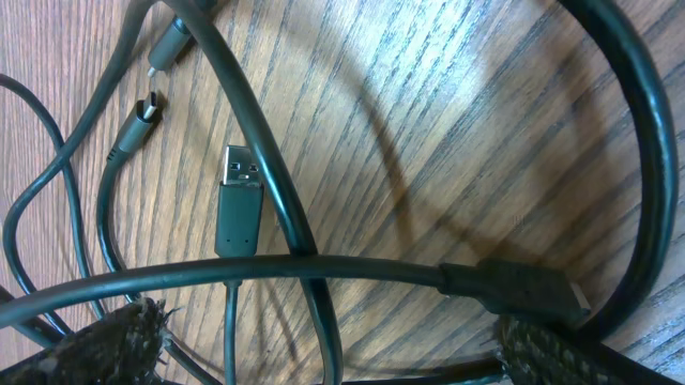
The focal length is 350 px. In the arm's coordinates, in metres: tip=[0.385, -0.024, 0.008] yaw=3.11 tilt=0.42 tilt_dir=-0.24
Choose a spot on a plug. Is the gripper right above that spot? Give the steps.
Plug: pixel (241, 187)
Where the gripper would land: (367, 274)
Offset right in the image ≈ -0.043 m
Offset up in the image ≈ 0.027 m
Image right, in the arm's axes = (cos(yaw), sin(yaw)) = (cos(3.11), sin(3.11)) = (-1.000, 0.032)
Image up, in the arm's axes = (-sin(yaw), cos(yaw)) = (-0.032, -1.000)
Move = offset right * image right + offset up * image up = -0.043 * (-1.000, 0.032) + 0.027 * (-0.032, -1.000) = (0.042, -0.028) m
Target = tip + move = (0.385, -0.024) + (0.042, -0.028) = (0.427, -0.052) m
Length of the move = sqrt(0.042^2 + (-0.028)^2) = 0.050 m
Lined up (within 0.02 m)? 0.050 >= 0.02, so no
